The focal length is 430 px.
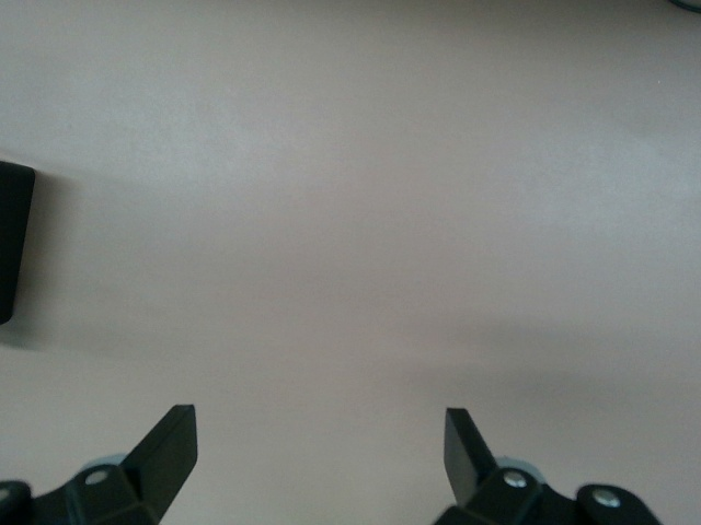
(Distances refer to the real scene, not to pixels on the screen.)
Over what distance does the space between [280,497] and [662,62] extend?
78.9cm

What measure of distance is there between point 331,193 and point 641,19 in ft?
1.491

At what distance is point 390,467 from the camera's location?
60.8cm

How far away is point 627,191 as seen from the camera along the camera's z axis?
561mm

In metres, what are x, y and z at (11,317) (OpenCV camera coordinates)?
(-0.484, 0.076, 0.595)

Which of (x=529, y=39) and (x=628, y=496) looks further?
(x=529, y=39)

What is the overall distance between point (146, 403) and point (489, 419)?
491mm

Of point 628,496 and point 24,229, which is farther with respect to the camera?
point 24,229

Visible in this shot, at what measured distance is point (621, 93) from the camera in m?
0.547

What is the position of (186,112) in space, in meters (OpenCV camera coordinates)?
(-0.222, -0.203, 0.561)

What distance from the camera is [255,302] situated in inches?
23.11

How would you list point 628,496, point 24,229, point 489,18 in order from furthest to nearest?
point 24,229
point 489,18
point 628,496

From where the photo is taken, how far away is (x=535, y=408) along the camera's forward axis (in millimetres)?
594

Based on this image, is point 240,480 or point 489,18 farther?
point 240,480

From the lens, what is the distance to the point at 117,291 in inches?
23.21

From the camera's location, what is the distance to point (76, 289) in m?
0.590

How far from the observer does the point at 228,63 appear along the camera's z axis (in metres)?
0.553

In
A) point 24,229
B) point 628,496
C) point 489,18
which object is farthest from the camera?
point 24,229

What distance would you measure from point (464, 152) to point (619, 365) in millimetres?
367

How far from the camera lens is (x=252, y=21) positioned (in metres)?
0.547

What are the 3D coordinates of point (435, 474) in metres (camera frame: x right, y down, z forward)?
(0.118, 0.303, 0.608)

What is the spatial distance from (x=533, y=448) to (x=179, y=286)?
21.72 inches

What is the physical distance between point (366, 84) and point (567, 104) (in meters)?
0.265
